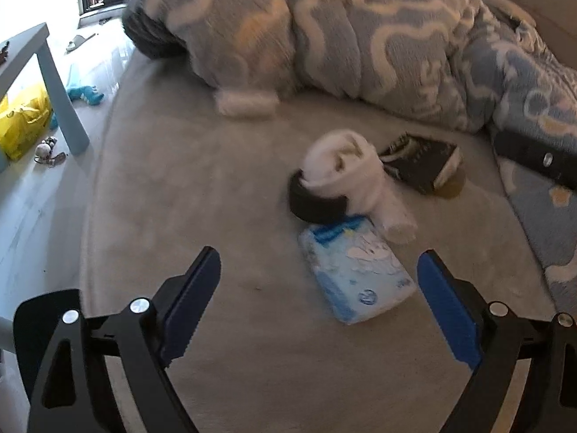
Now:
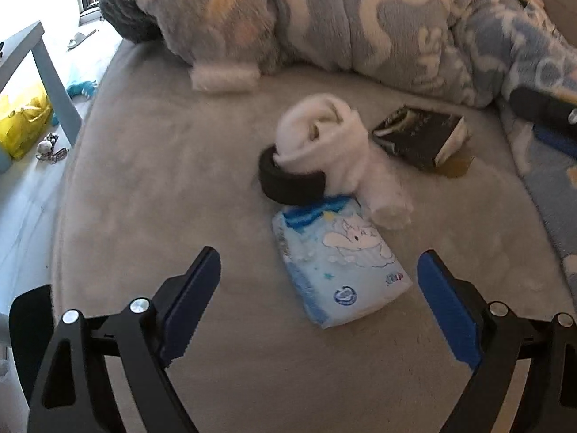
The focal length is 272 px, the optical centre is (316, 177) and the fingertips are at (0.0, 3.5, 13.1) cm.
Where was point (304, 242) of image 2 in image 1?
[330, 255]
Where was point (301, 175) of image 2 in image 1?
[328, 199]
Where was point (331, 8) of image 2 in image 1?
[345, 41]
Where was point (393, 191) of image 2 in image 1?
[401, 212]
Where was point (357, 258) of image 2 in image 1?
[373, 267]
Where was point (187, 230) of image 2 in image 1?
[225, 245]
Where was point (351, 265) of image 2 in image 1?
[369, 273]
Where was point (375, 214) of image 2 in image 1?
[387, 232]
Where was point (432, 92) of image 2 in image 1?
[430, 118]
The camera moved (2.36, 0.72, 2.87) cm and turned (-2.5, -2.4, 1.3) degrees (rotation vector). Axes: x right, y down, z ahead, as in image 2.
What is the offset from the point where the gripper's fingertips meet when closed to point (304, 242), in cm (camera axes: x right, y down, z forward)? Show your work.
Match in image 1: (330, 255)
Lens distortion: small
Corrected for the turn = (330, 255) rotated by (2.5, 2.4, -1.3) degrees = (343, 242)
Disparity in x = 343 - 304 = 39 px
Pixels from centre = 343 - 316 = 27 px
Depth = (focal length × move right - pixels from centre × move ahead) / disparity = (272 × 2.36 - 27 × 2.87) / 39 = (641.92 - 77.49) / 39 = 564.43 / 39 = 14.5 cm
Right of the camera = (x - centre x) × depth / focal length = (304 - 316) × 14.5 / 272 = -0.6 cm
Down from the camera = (y - centre y) × depth / focal length = (242 - 177) × 14.5 / 272 = 3.5 cm
From the fingertips = (right, down, depth) - fingertips = (-0.6, 3.5, 14.5) - (0.0, 3.5, 13.1) = (-0.6, 0.0, 1.4) cm
Between the fingers? maybe
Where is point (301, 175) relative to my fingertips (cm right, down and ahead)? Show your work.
Match in image 1: (328, 199)
Lens distortion: small
Corrected for the turn = (328, 199) rotated by (2.5, 2.4, -1.3) degrees = (340, 187)
Disparity in x = 340 - 301 = 39 px
Pixels from centre = 340 - 316 = 24 px
Depth = (focal length × move right - pixels from centre × move ahead) / disparity = (272 × 2.36 - 24 × 2.87) / 39 = (641.92 - 68.88) / 39 = 573.04 / 39 = 14.7 cm
Right of the camera = (x - centre x) × depth / focal length = (301 - 316) × 14.7 / 272 = -0.8 cm
Down from the camera = (y - centre y) × depth / focal length = (175 - 177) × 14.7 / 272 = -0.1 cm
From the fingertips = (right, down, depth) - fingertips = (-0.8, -0.1, 14.7) - (0.0, 3.5, 13.1) = (-0.8, -3.6, 1.6) cm
Between the fingers? no
